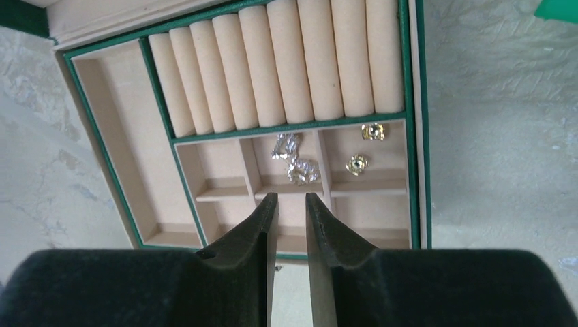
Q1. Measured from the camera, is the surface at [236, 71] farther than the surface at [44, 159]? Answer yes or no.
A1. No

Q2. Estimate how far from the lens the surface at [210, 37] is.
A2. 16.3cm

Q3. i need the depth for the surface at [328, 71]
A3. 15.0cm

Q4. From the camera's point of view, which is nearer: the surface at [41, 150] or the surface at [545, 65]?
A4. The surface at [545, 65]

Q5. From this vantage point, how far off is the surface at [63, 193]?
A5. 35.0cm

